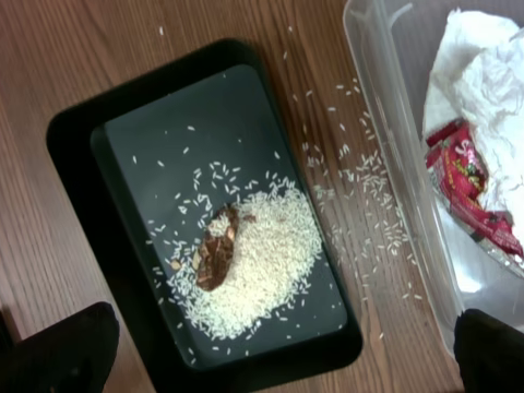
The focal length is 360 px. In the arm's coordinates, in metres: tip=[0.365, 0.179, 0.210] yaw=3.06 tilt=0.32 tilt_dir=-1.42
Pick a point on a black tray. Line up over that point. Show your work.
Black tray: at (205, 93)
Spot straight below the gripper: (307, 202)
Error right in the picture ~ -0.086 m
Error up in the picture ~ 0.090 m
Picture right, in the arm's axes = (cos(yaw), sin(yaw)) = (cos(3.06), sin(3.06)) = (-0.997, 0.082)
Picture up, in the arm's axes = (-sin(yaw), cos(yaw)) = (-0.082, -0.997)
Move = error right * picture right + error up * picture up = -0.086 * (-0.997, 0.082) + 0.090 * (-0.082, -0.997) = (0.078, -0.097) m
New position = tip + move = (0.365, 0.179) + (0.078, -0.097) = (0.443, 0.082) m
Length of the move = sqrt(0.078**2 + (-0.097)**2) = 0.124 m
Lined up already (within 0.02 m)? 0.124 >= 0.02, so no
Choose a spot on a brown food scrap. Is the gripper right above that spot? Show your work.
Brown food scrap: at (217, 246)
Spot straight below the gripper: (307, 202)
Error right in the picture ~ -0.073 m
Error up in the picture ~ -0.035 m
Picture right, in the arm's axes = (cos(yaw), sin(yaw)) = (cos(3.06), sin(3.06)) = (-0.997, 0.082)
Picture up, in the arm's axes = (-sin(yaw), cos(yaw)) = (-0.082, -0.997)
Move = error right * picture right + error up * picture up = -0.073 * (-0.997, 0.082) + (-0.035) * (-0.082, -0.997) = (0.076, 0.029) m
New position = tip + move = (0.365, 0.179) + (0.076, 0.029) = (0.441, 0.208) m
Length of the move = sqrt(0.076**2 + 0.029**2) = 0.081 m
Lined up (within 0.02 m)? 0.081 >= 0.02, so no
